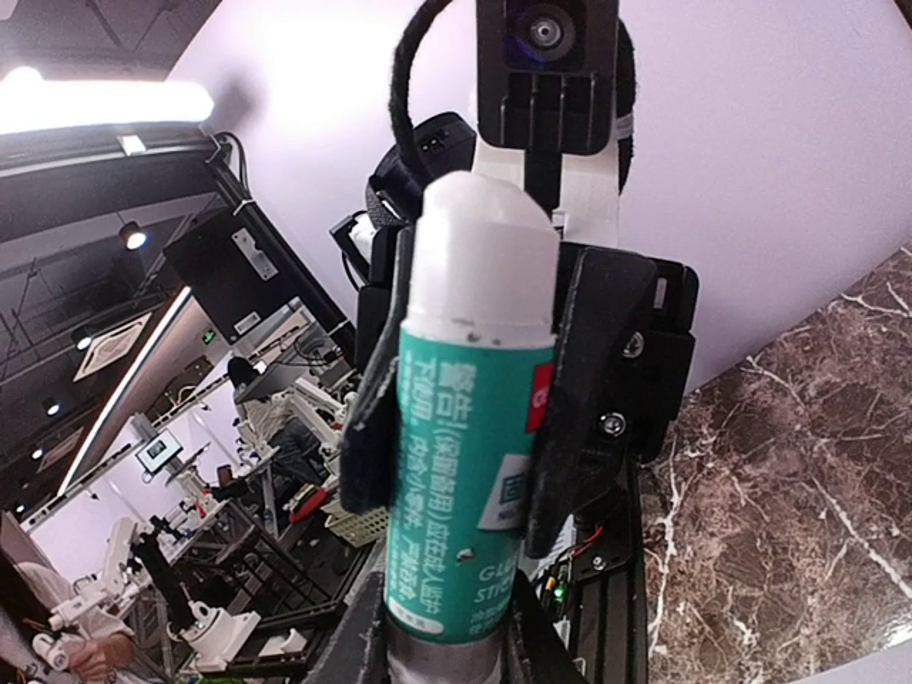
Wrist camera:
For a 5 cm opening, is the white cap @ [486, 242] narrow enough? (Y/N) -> Y
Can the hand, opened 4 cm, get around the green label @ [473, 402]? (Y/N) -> Y
